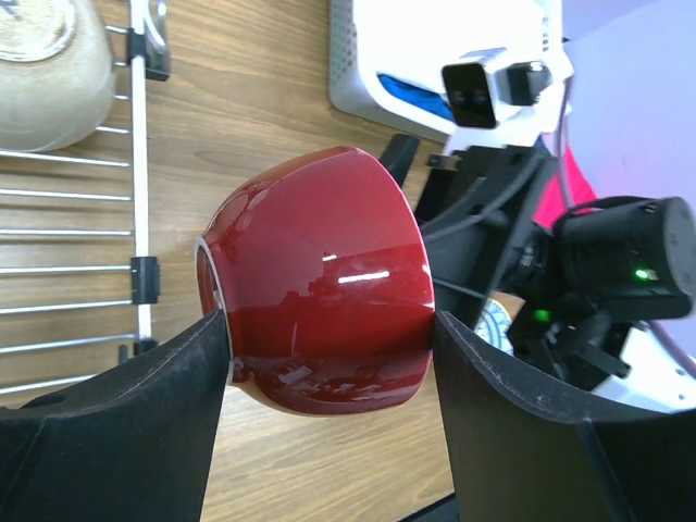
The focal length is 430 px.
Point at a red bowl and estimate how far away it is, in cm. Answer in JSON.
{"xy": [312, 261], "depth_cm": 13.6}
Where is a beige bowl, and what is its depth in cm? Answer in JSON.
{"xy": [57, 54], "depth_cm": 21.8}
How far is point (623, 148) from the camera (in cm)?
76.3
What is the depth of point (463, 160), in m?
0.254
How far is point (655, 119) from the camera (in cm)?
72.4
